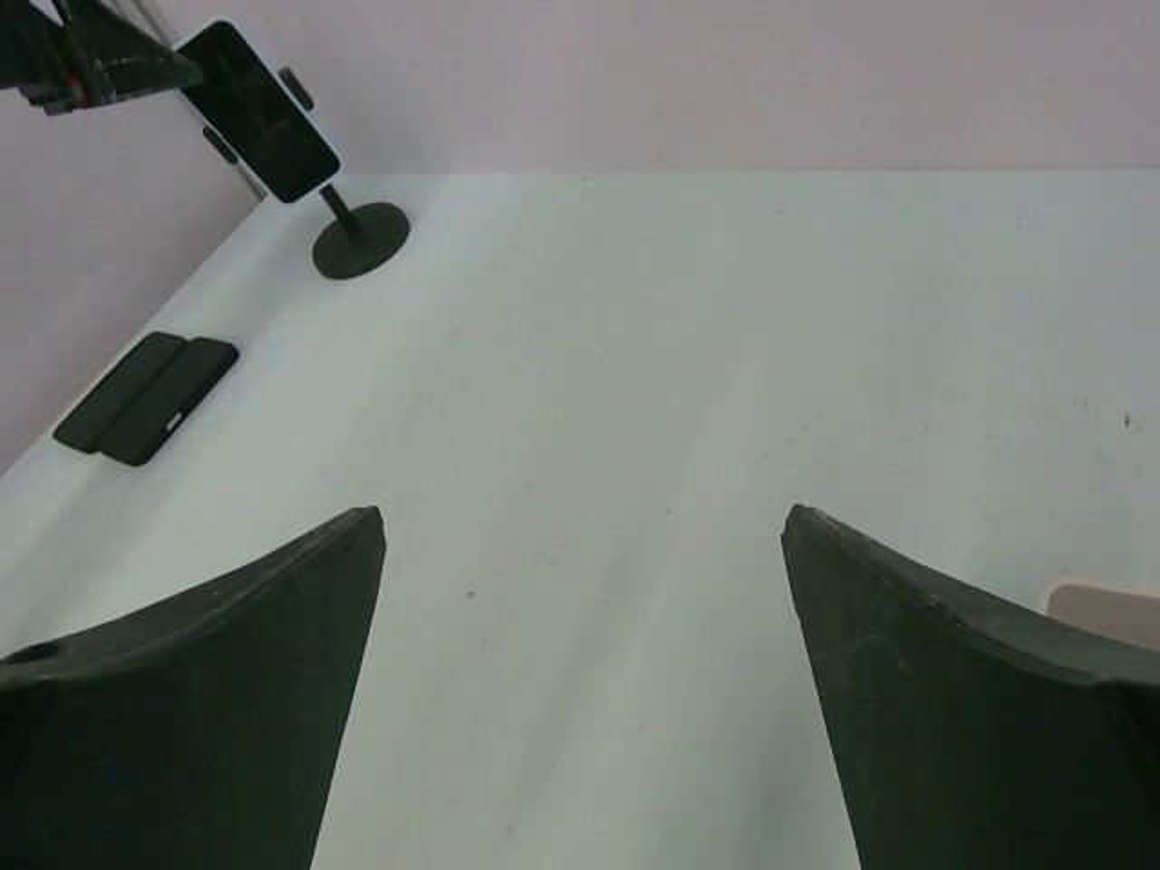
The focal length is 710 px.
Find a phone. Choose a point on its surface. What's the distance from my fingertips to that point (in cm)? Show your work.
Where the fingertips would meet: at (582, 520), depth ≈ 14.9 cm
Phone: at (243, 100), depth ≈ 59.6 cm
Forward = object depth - fingertip depth = 59.6 - 14.9 = 44.7 cm
Right of the fingertips ≈ -29.2 cm
Down from the fingertips ≈ -30.5 cm
Straight-line distance = sqrt(forward^2 + right^2 + down^2) = sqrt(44.7^2 + (-29.2)^2 + (-30.5)^2) = 61.5 cm
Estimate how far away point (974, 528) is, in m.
0.40
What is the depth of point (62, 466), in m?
0.69
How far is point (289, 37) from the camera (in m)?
0.74
